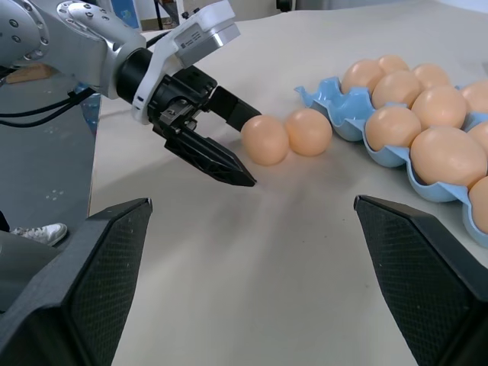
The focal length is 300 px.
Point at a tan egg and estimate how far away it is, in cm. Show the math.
Location: (307, 126)
Opposite edges: (304, 109), (314, 154)
Apparent size = sqrt((314 - 304)^2 + (154 - 109)^2) = 46 px
Actual size: about 4.3 cm
Distance = focal length * actual size / apparent size = 300 * 4.3 / 46 = 28.0 cm
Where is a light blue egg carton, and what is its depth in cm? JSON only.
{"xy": [348, 110], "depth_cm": 30.3}
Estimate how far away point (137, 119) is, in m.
0.252
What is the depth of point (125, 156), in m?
0.300
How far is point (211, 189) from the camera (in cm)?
25.4
